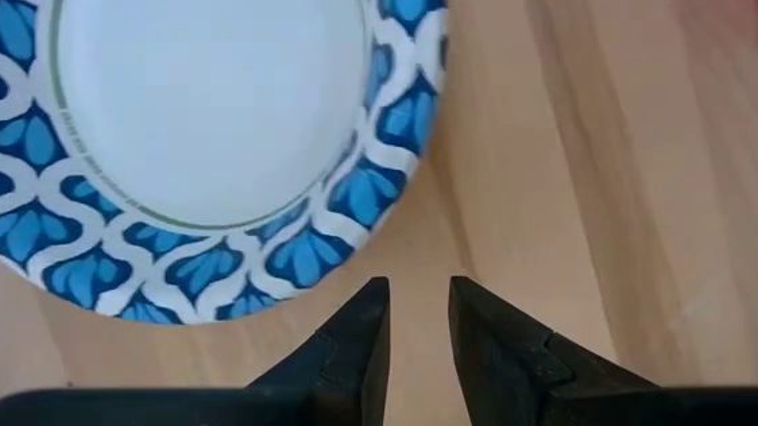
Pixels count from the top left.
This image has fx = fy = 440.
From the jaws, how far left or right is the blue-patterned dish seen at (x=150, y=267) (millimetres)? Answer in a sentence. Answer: Seen from the wrist camera, the blue-patterned dish is offset from the fingertips by 93 millimetres to the left.
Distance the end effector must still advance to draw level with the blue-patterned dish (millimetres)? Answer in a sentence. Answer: Along the gripper's pointing direction, the blue-patterned dish lies ahead of the fingertips by 42 millimetres.
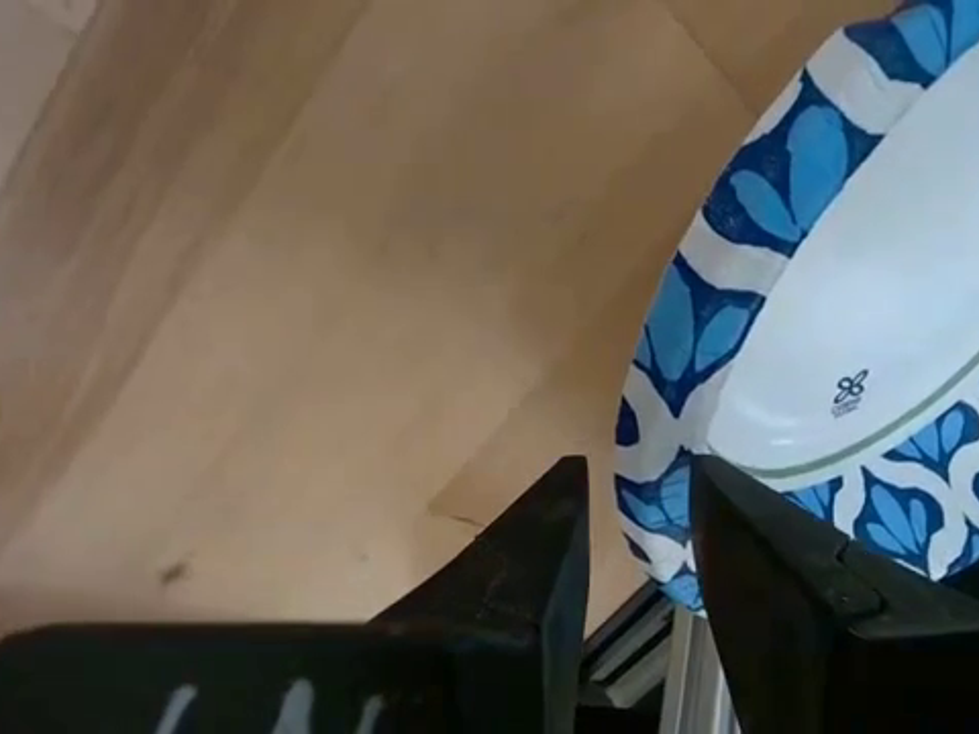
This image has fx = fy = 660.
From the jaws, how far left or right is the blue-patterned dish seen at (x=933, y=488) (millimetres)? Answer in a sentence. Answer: Seen from the wrist camera, the blue-patterned dish is offset from the fingertips by 82 millimetres to the right.
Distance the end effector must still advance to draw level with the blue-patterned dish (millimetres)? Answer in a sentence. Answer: Along the gripper's pointing direction, the blue-patterned dish lies ahead of the fingertips by 54 millimetres.
